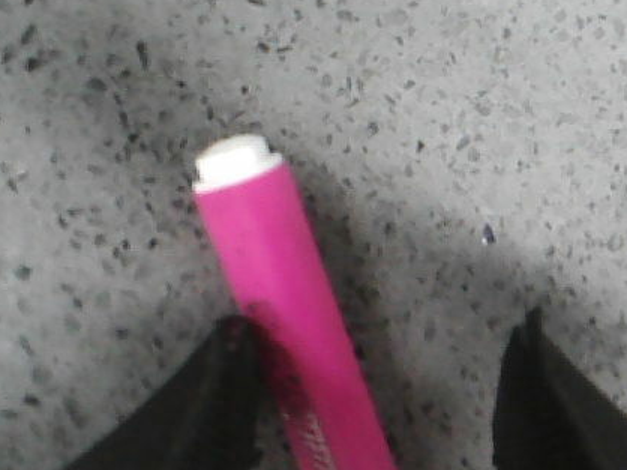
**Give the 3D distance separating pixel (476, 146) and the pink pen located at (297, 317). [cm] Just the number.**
5.3

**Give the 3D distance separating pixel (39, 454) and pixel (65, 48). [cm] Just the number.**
6.4

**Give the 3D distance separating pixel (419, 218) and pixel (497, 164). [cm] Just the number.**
2.1

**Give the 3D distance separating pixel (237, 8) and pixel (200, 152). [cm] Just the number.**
2.6

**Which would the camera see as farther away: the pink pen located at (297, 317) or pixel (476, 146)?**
pixel (476, 146)

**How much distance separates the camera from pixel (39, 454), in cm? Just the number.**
12.6

